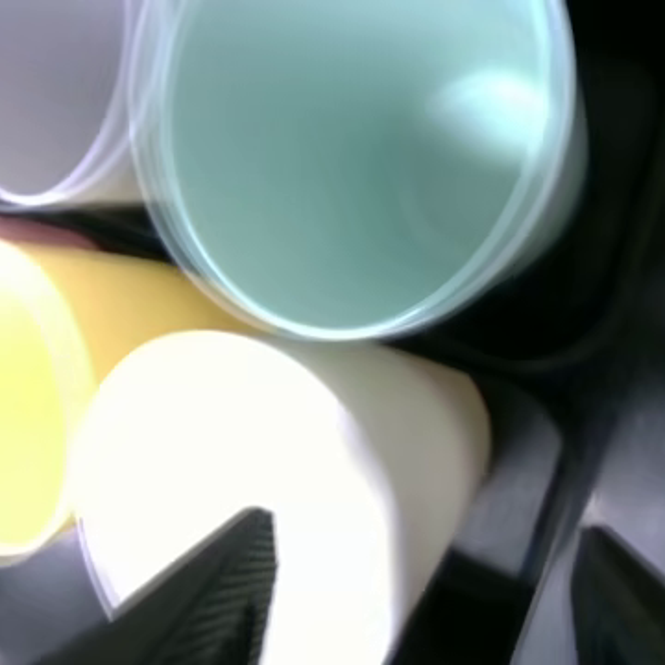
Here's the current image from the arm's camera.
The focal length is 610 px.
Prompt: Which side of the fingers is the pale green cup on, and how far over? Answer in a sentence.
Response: I'd say 0.4 centimeters left.

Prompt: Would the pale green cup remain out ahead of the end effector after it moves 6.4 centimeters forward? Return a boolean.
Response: True

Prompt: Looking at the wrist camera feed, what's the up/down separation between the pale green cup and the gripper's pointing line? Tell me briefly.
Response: 3.4 centimeters up.

